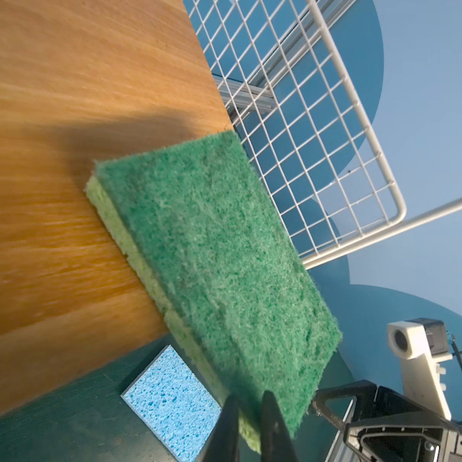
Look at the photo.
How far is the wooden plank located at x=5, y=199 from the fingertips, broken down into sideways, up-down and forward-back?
77 mm to the left, 64 mm up and 17 mm forward in the hand's frame.
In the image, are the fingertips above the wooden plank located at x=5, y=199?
No.
